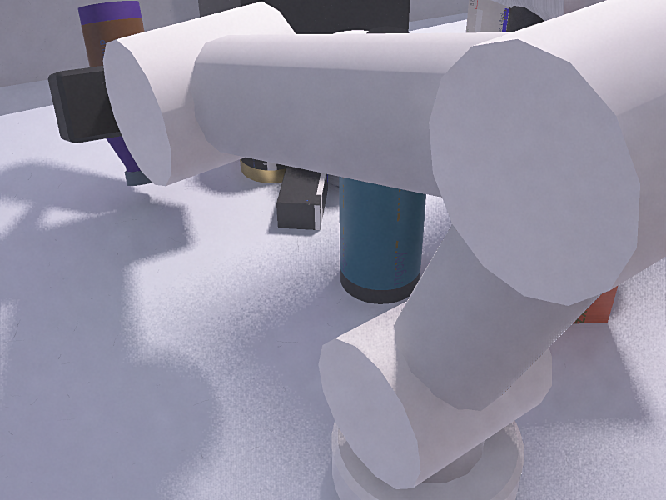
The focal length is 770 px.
The box located at <301, 199> is at a depth of 27 in.
The point at <326, 192> is at a depth of 29 in.
The point at <104, 18> is at a depth of 27 in.
The point at <586, 147> is at a depth of 9 in.
